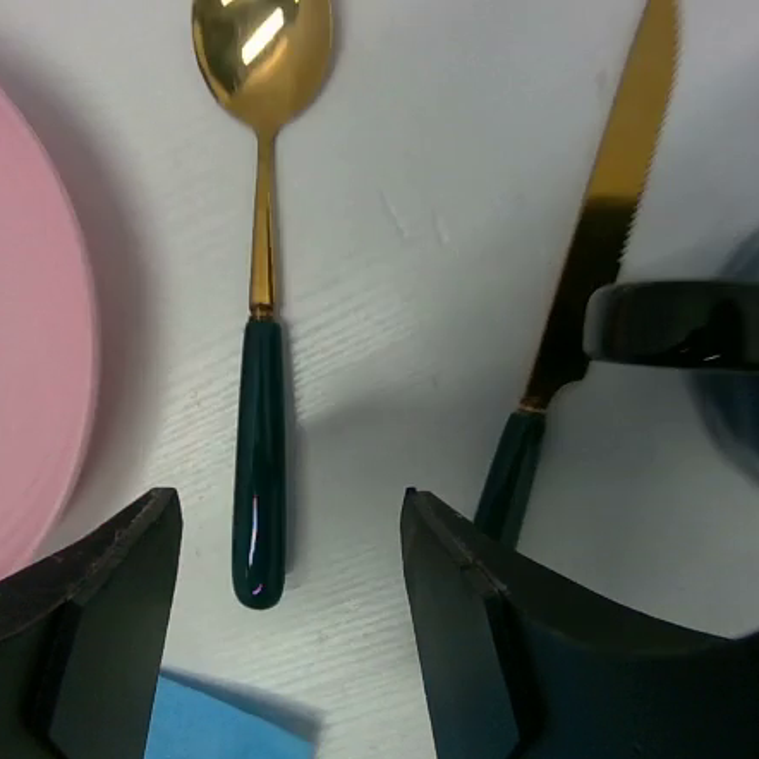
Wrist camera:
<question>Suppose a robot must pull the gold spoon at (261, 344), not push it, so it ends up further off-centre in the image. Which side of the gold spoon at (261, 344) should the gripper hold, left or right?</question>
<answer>left</answer>
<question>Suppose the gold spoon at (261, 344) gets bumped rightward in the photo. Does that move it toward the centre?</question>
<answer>yes</answer>
